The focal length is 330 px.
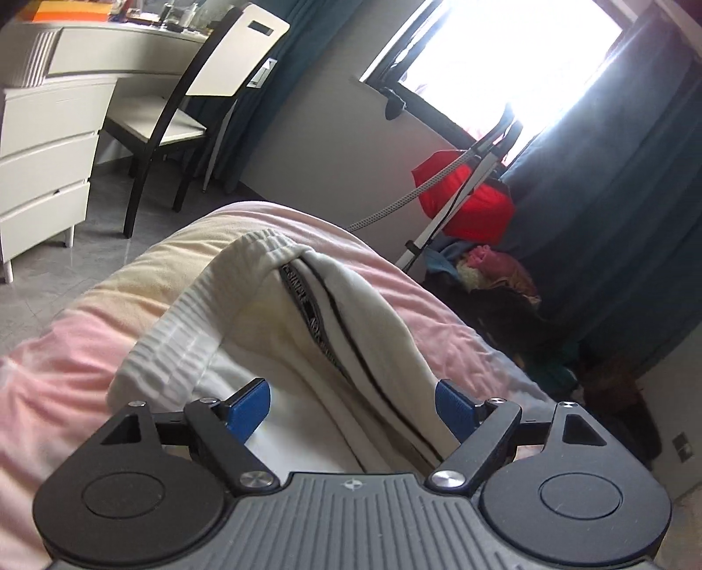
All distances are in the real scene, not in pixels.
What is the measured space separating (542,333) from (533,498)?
3.593ft

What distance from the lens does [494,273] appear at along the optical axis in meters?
1.19

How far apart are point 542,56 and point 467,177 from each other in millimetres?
953

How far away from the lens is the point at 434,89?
1.32m

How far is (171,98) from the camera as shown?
0.74 meters

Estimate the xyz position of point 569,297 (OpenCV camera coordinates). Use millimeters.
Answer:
(1087, -45, 1393)

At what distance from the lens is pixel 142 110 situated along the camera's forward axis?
83.7cm

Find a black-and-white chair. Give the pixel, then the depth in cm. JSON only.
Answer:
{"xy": [228, 64], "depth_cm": 81.5}

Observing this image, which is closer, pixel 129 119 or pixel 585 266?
pixel 129 119

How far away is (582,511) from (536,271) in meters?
1.59

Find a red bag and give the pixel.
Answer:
(469,205)

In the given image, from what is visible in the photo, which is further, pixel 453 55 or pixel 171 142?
pixel 453 55

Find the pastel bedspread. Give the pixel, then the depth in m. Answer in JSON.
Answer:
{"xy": [79, 372], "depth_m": 0.157}

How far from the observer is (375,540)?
0.145ft

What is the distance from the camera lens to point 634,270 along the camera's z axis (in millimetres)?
1199

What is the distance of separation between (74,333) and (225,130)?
153.7 centimetres

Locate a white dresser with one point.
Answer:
[44,162]

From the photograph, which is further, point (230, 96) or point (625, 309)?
point (625, 309)

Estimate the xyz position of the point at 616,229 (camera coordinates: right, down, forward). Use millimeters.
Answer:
(1252, -367, 1154)

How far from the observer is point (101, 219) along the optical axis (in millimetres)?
964

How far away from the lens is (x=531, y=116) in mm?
1186

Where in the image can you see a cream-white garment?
(351, 315)
